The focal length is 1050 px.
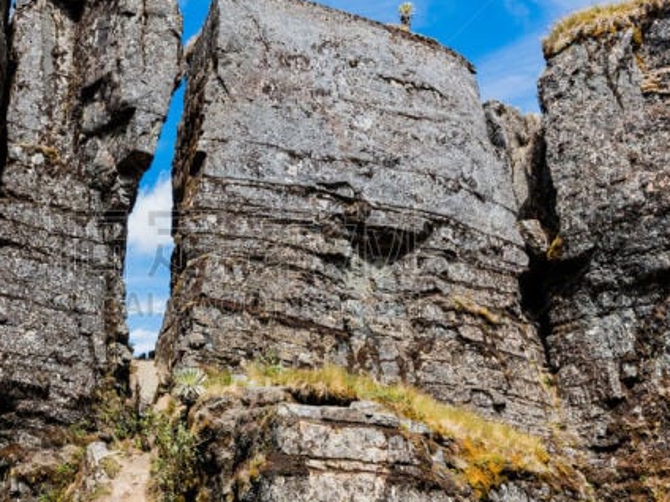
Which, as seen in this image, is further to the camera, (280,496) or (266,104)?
(266,104)

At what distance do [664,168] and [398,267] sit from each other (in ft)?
12.8

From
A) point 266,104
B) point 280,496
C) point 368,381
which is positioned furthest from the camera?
point 266,104

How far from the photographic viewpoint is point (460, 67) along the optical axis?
16.4m

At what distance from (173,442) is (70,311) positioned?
2.54 meters

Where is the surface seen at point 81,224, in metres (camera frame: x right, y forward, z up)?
(-3.21, 13.03, 0.33)

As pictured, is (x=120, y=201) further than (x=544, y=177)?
No

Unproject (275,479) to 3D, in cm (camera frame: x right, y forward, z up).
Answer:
(-52, 919, -201)

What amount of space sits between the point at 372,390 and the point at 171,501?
93.6 inches

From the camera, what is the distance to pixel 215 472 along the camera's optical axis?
33.7ft

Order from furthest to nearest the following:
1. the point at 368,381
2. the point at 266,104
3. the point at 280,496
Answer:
the point at 266,104 → the point at 368,381 → the point at 280,496

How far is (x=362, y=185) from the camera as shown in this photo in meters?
14.2

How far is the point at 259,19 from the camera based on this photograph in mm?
14525

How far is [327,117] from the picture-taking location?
14339 mm

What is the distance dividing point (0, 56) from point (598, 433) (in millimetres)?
9215

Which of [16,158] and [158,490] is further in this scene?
[16,158]

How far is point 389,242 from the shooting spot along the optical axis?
46.5 ft

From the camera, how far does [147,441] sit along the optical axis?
463 inches

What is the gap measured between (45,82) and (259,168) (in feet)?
10.6

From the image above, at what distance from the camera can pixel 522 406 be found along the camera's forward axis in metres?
14.0

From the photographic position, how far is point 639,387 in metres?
14.0

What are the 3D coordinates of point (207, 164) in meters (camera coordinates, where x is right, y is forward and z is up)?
(-1.61, 13.22, 1.09)

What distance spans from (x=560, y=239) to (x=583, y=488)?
3738 mm
